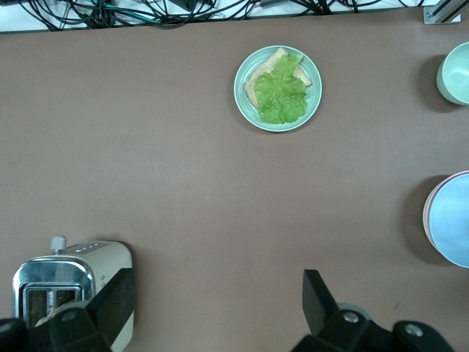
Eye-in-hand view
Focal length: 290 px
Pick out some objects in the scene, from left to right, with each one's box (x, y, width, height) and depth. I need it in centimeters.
cream toaster: [12, 235, 122, 117], 49.6 cm
mint green plate: [234, 45, 88, 87], 64.4 cm
bread slice: [245, 47, 67, 61], 63.6 cm
green lettuce leaf: [254, 54, 53, 70], 63.4 cm
light blue plate: [426, 172, 43, 96], 62.8 cm

